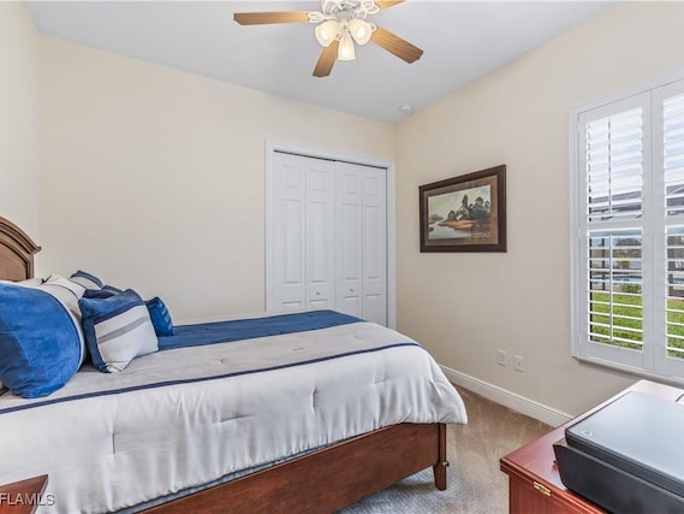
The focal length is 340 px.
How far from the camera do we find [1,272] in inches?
69.7

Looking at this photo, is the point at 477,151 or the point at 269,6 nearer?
the point at 269,6

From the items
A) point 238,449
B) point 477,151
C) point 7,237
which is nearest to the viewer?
point 238,449

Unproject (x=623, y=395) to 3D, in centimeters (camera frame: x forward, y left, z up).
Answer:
(98, -85, -42)

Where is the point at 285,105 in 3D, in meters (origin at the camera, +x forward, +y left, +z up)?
(3.27, 0.54, 1.47)

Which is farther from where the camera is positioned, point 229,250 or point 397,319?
point 397,319

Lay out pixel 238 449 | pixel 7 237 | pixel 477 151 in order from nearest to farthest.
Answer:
pixel 238 449 → pixel 7 237 → pixel 477 151

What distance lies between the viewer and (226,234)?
9.92 feet

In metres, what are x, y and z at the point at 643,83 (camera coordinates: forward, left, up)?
(1.87, -1.75, 1.00)

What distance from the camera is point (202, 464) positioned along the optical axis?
121cm

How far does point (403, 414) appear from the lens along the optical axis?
160 cm

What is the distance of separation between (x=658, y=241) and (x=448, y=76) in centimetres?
197

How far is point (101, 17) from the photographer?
2217 millimetres

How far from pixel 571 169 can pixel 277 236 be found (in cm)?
246

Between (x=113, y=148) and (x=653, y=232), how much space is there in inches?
143

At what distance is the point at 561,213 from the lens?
228 centimetres

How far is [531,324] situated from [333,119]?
269 cm

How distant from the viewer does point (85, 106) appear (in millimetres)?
2524

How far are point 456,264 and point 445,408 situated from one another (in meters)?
1.69

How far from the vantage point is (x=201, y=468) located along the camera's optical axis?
1.21 metres

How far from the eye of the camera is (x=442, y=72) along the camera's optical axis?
2775 millimetres

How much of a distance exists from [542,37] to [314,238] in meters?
2.48

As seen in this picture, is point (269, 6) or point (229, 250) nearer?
point (269, 6)
